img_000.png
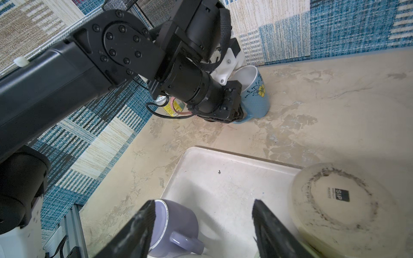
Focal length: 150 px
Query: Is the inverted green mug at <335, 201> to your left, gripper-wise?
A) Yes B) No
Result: B)
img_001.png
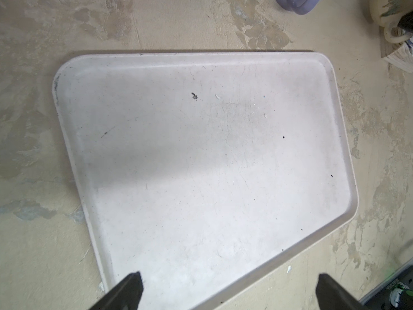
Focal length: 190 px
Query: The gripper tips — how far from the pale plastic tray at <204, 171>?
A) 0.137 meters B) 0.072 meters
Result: A)
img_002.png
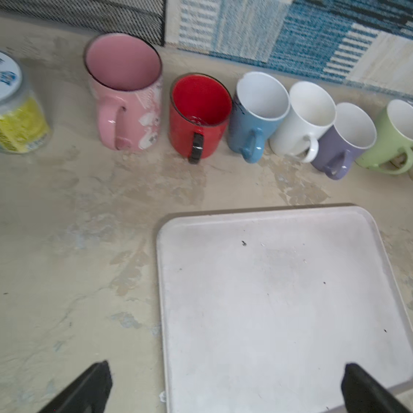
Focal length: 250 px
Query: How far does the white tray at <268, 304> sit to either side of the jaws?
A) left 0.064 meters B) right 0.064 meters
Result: B)
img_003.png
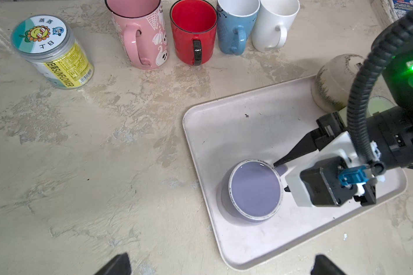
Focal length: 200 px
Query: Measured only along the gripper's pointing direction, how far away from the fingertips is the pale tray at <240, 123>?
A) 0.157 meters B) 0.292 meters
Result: B)
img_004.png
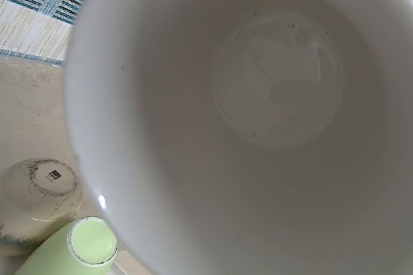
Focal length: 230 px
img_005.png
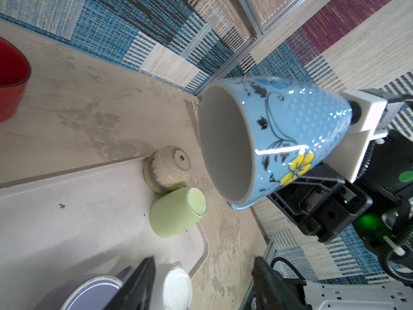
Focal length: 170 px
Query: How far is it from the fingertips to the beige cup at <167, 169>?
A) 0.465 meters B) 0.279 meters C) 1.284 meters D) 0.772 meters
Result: B)
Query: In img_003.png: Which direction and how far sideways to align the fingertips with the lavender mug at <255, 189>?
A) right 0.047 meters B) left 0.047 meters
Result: A)
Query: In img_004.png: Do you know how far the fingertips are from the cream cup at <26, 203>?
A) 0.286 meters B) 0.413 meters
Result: A)
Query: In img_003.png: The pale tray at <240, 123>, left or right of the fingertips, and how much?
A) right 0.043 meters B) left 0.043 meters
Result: A)
